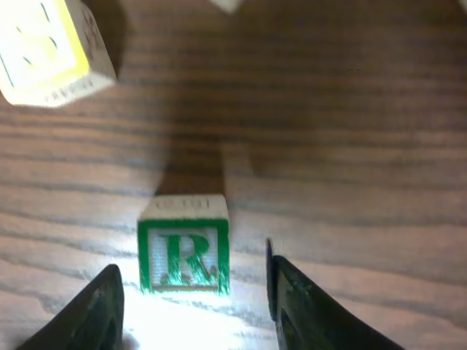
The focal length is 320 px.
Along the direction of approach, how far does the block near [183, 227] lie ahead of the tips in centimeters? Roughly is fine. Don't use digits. two centimetres
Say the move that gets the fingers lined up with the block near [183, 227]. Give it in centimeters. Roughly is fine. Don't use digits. left zero centimetres, then up one centimetre
